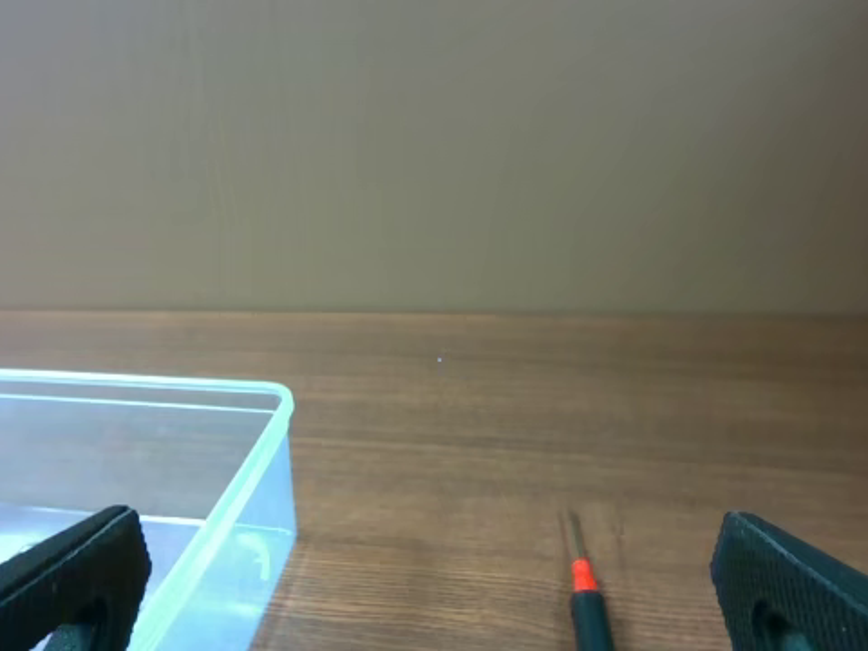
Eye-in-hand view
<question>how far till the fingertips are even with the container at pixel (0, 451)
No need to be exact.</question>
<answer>22 centimetres</answer>
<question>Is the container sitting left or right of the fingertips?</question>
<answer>left</answer>
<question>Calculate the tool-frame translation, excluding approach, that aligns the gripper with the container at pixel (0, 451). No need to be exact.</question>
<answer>left by 27 centimetres, down by 15 centimetres</answer>
